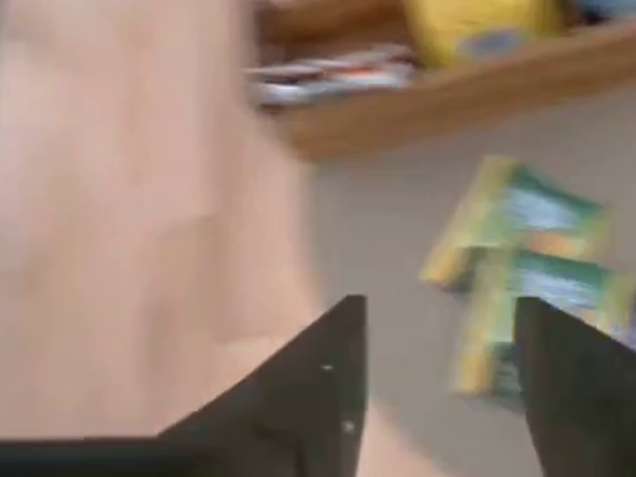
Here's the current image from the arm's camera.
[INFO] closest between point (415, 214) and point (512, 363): Point (512, 363).
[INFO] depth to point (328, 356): 7.8cm.
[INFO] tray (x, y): (521, 68)
